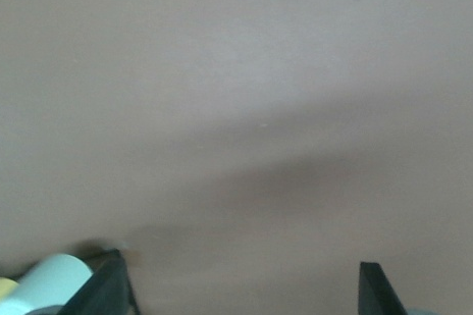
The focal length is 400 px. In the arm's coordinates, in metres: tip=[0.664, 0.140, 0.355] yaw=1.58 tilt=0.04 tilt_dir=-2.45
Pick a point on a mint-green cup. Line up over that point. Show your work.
Mint-green cup: at (46, 283)
Going straight down, the gripper lands at: (268, 148)
Gap right in the picture ≈ -0.237 m
Gap up in the picture ≈ -0.128 m
Picture right, in the arm's axes = (cos(yaw), sin(yaw)) = (cos(1.58), sin(1.58)) = (-0.009, 1.000)
Picture up, in the arm's axes = (-sin(yaw), cos(yaw)) = (-1.000, -0.009)
Move = gap right × picture right + gap up × picture up = -0.237 × (-0.009, 1.000) + (-0.128) × (-1.000, -0.009) = (0.130, -0.236) m
New position = tip + move = (0.664, 0.140) + (0.130, -0.236) = (0.794, -0.096) m
Length of the move = √(0.130² + (-0.236)²) = 0.269 m
Lined up already (within 0.02 m)? 0.269 ≥ 0.02, so no
